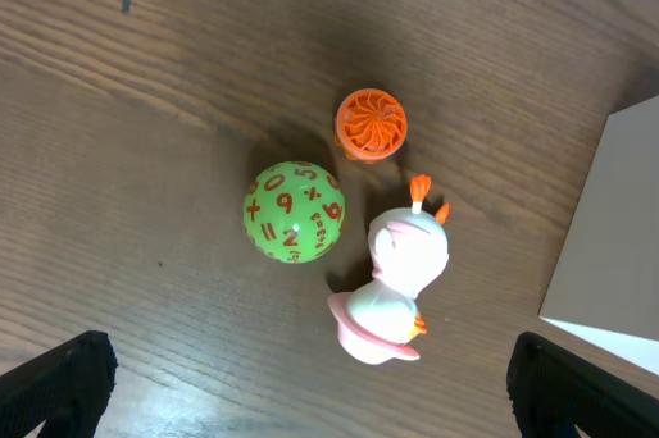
Of the small orange round toy located at (371, 118) and the green ball-like toy located at (294, 200), the one the claw is nearest to is the green ball-like toy.
